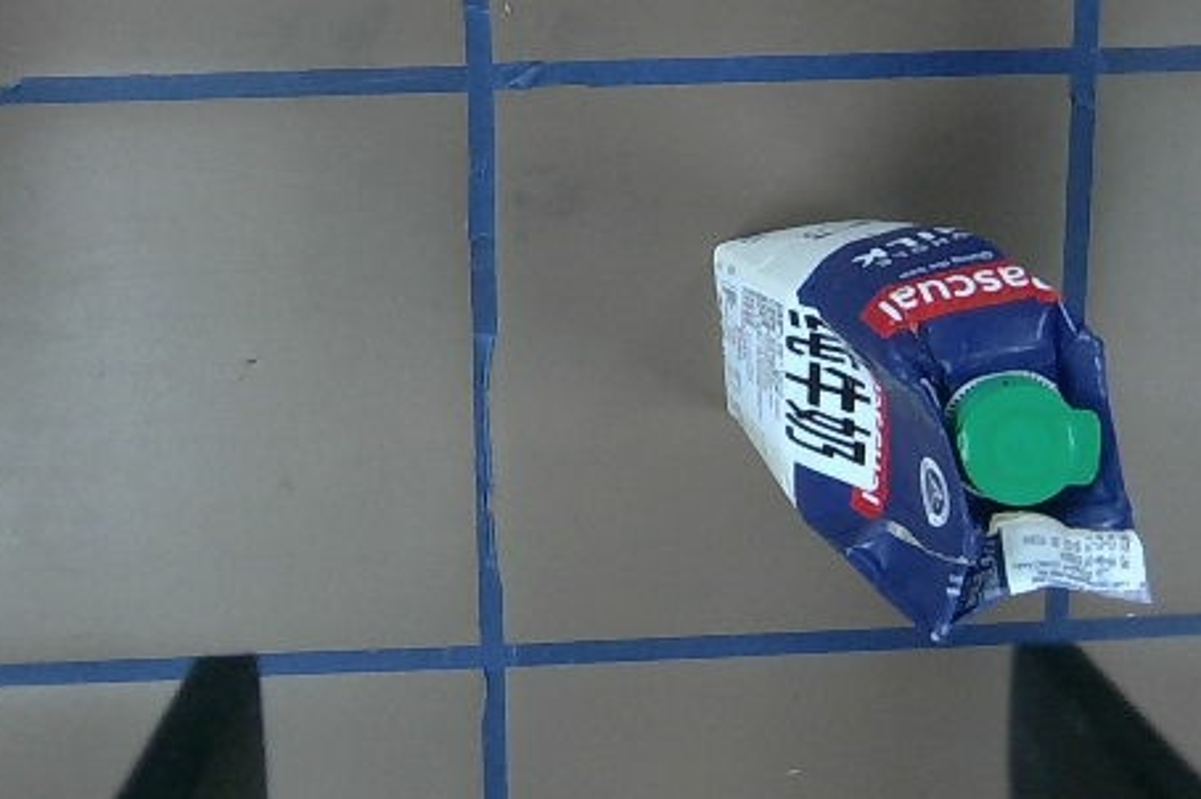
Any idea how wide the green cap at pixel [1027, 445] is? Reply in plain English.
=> Width-wise, the green cap at pixel [1027, 445] comes in at 3.5 cm.
